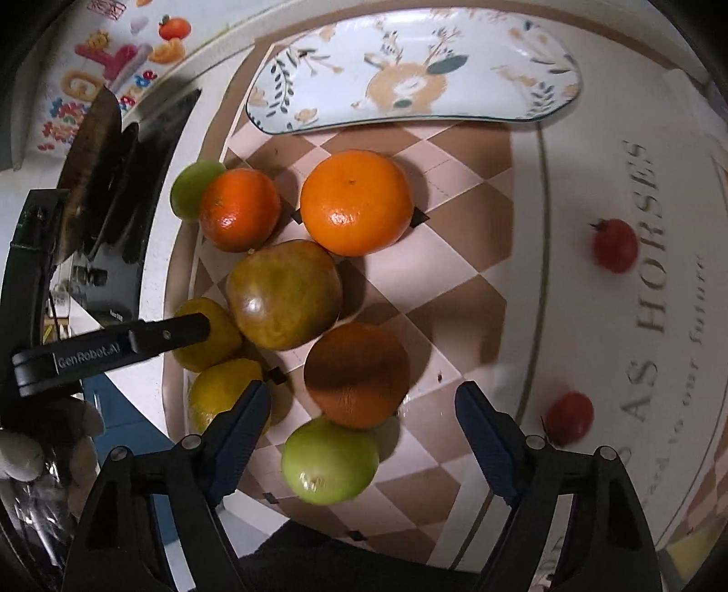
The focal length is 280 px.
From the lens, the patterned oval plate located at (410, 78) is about 15.8 cm away.
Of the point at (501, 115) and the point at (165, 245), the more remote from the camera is the point at (165, 245).
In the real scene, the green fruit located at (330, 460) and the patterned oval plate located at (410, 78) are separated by 25.8 cm, point to point.
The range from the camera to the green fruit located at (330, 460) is 12.4 cm.
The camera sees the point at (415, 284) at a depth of 16.3 cm.
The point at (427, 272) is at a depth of 16.0 cm.
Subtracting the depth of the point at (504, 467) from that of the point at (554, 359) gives 6.8 cm.
